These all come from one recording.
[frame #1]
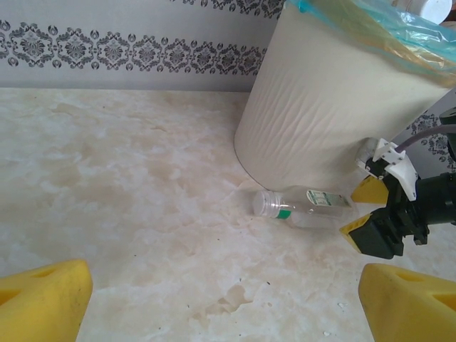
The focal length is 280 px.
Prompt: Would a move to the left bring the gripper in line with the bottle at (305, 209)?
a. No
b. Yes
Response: a.

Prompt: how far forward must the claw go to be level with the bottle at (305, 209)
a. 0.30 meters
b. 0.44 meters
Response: a.

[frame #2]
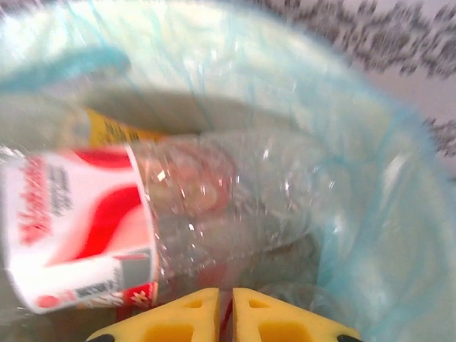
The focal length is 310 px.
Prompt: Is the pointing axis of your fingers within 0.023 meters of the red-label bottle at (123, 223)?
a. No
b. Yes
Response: a.

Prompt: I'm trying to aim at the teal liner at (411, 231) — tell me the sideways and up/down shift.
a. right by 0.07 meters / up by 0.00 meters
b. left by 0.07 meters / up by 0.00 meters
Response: a.

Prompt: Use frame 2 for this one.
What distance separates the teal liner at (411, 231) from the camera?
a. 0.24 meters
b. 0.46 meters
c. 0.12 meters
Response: c.

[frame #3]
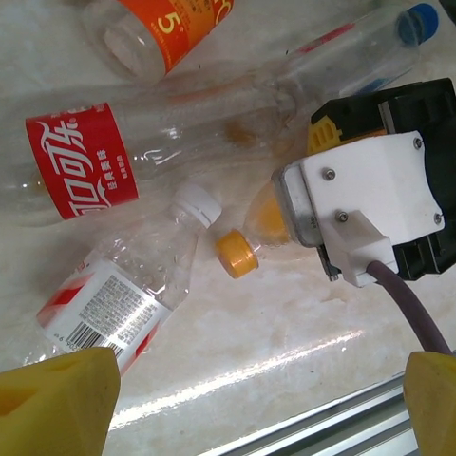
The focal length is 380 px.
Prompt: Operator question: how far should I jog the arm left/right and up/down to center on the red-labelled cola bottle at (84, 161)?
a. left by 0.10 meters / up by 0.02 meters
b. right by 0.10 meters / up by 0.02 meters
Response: a.

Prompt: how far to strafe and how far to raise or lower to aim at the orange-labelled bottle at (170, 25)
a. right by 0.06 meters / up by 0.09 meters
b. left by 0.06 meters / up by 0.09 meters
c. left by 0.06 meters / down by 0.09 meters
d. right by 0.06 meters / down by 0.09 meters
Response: b.

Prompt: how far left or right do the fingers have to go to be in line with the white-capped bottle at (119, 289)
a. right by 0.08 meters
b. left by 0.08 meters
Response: b.

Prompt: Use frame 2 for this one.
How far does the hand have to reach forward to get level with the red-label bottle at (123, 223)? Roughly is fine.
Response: 0.03 meters

